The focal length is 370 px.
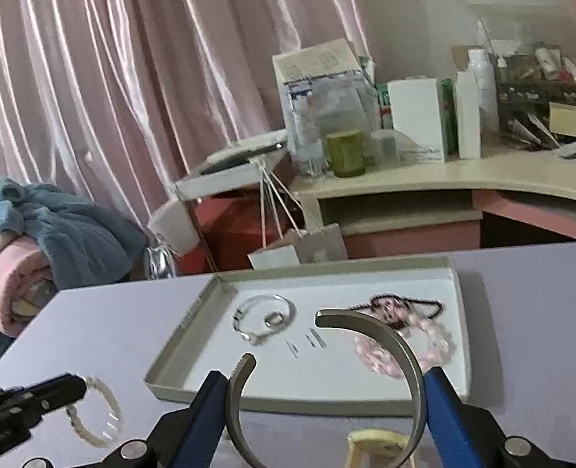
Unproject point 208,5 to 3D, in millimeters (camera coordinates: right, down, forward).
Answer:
(-241, -661, 891)

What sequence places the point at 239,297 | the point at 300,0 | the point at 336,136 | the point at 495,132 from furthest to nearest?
1. the point at 300,0
2. the point at 495,132
3. the point at 336,136
4. the point at 239,297

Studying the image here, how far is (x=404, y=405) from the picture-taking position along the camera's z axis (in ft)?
0.758

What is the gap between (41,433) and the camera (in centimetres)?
31.8

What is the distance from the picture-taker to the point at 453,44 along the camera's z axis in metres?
0.890

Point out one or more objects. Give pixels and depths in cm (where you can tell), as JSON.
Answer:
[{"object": "yellow strap", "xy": [375, 438], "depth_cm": 19.9}, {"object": "pink bead bracelet", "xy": [436, 342]}, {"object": "grey tray", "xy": [303, 405], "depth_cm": 26.1}, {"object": "desk", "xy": [535, 188], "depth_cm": 56.7}, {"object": "silver bangle", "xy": [264, 315]}]

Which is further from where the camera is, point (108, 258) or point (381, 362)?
point (108, 258)

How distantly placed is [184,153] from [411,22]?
784mm

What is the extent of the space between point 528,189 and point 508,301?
1.234 ft

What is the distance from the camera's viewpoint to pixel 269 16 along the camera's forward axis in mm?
960

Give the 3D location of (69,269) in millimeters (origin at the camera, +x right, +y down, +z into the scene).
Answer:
(-662, 85, 960)

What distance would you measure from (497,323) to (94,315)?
56.9 centimetres

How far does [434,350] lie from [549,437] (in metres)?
0.127

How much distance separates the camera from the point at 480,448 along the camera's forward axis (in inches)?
2.43

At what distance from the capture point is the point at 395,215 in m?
0.763

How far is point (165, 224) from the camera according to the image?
29.46 inches

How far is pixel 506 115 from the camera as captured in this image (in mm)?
805

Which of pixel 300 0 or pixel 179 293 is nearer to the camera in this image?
pixel 179 293
